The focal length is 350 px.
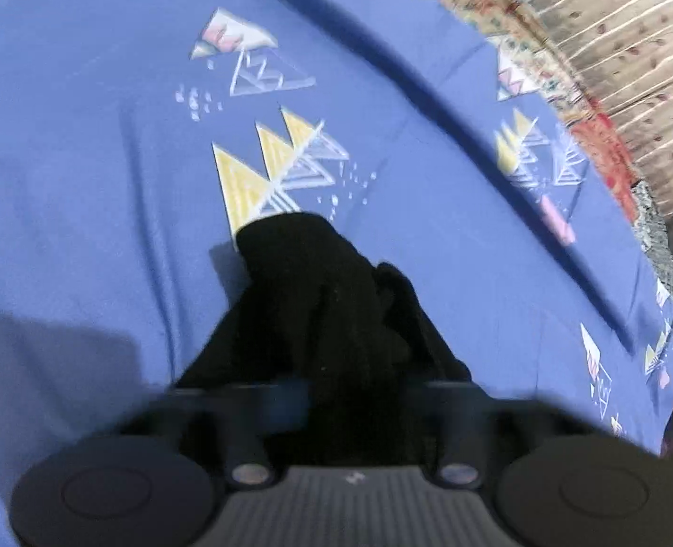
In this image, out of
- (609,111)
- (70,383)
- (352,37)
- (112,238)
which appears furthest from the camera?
(609,111)

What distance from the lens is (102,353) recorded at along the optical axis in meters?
0.13

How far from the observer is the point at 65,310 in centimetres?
12.8

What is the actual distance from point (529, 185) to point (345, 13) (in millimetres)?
303

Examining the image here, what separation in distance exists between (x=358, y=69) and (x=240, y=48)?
136 mm

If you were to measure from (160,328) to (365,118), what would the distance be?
0.832 feet

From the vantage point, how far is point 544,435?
0.07 meters

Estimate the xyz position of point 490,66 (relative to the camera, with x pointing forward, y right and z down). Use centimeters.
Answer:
(37.8, 20.0, -27.8)

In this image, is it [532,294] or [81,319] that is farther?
[532,294]

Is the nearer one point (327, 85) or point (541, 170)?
point (327, 85)

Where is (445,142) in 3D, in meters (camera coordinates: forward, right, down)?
(0.369, 0.122, -0.150)

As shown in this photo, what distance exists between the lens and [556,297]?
388mm

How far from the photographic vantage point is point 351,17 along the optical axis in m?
0.33

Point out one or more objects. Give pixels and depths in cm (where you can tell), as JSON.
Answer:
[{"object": "blue patterned bedsheet", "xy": [85, 174], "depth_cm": 15.2}, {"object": "floral curtain", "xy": [639, 56]}, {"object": "black pants", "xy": [326, 306], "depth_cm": 14.5}]

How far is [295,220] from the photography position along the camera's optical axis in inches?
6.93

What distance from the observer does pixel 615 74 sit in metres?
0.73

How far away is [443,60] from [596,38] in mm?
889

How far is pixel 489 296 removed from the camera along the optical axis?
1.014ft
